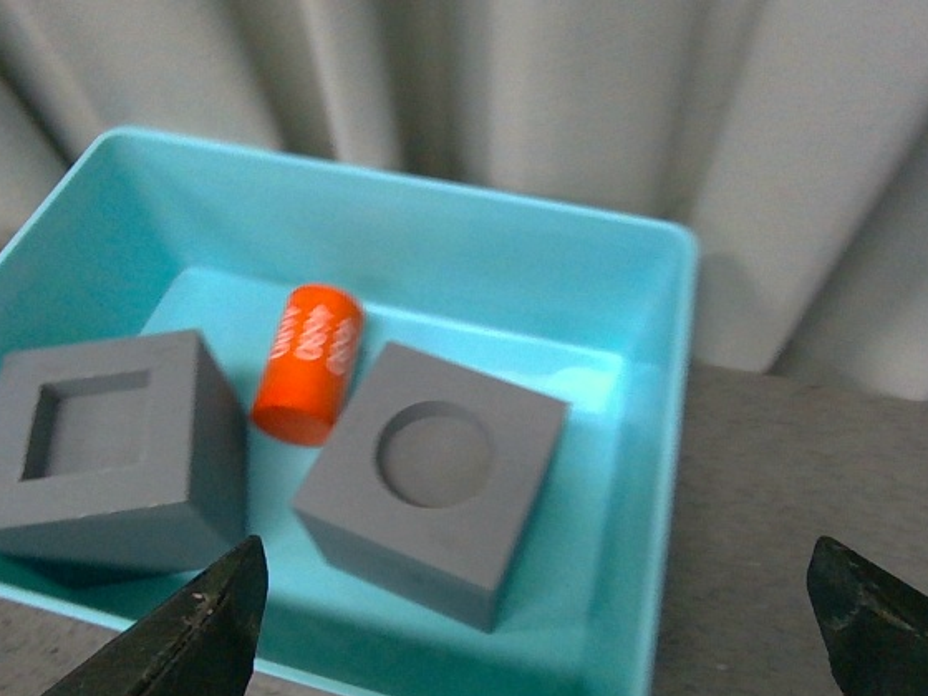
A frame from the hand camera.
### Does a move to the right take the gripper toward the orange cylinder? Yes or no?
no

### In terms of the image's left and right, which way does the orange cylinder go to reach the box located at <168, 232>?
left

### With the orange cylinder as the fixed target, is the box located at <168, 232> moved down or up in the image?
down

